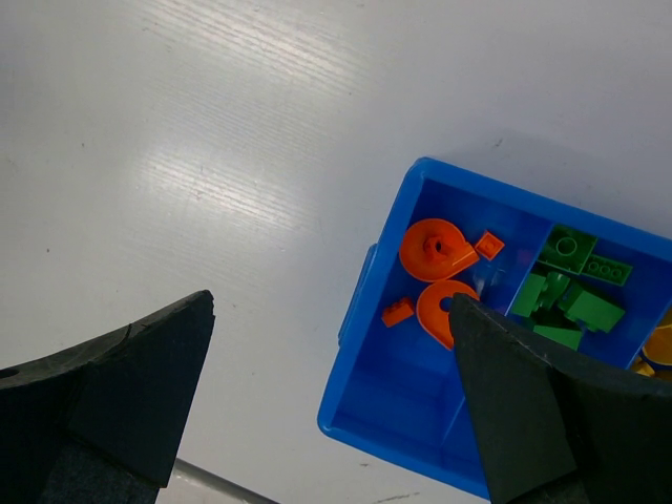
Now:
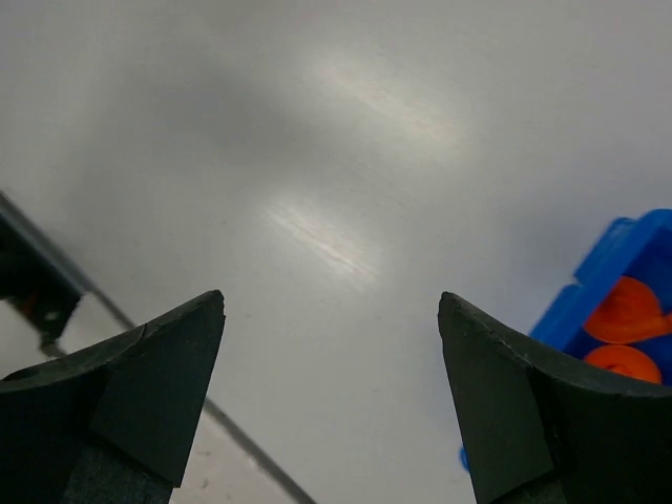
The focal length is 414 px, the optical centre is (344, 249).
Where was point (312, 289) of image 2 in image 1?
[159, 293]
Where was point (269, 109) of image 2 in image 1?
[44, 111]
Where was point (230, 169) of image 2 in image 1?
[28, 188]
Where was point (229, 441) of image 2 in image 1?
hidden
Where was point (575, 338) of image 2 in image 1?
[409, 280]
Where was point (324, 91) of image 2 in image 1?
[98, 80]
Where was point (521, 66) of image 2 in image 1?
[291, 15]
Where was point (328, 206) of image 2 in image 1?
[145, 205]
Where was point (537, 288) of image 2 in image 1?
[366, 241]
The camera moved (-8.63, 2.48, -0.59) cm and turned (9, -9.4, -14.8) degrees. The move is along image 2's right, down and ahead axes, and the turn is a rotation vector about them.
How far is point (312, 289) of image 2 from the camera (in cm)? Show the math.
In image 1: (159, 293)
Lens distortion: small
Without the rotation = (159, 293) rotated by (-9, 9.4, 14.8) degrees = (219, 316)
Disparity in x = 219 - 312 = -93 px
Pixels from centre = 219 - 344 = -125 px
Depth = (focal length × move right - pixels from centre × move ahead) / disparity = (414 × (-8.63) - (-125) × (-0.59)) / (-93) = (-3572.82 - 73.75) / (-93) = -3646.57 / (-93) = 39.2 cm
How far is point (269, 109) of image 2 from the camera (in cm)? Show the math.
In image 1: (44, 111)
Lens distortion: small
Without the rotation = (44, 111) rotated by (-9, 9.4, 14.8) degrees = (178, 135)
Disparity in x = 178 - 269 = -91 px
Pixels from centre = 178 - 344 = -166 px
Depth = (focal length × move right - pixels from centre × move ahead) / disparity = (414 × (-8.63) - (-166) × (-0.59)) / (-91) = (-3572.82 - 97.94) / (-91) = -3670.76 / (-91) = 40.3 cm
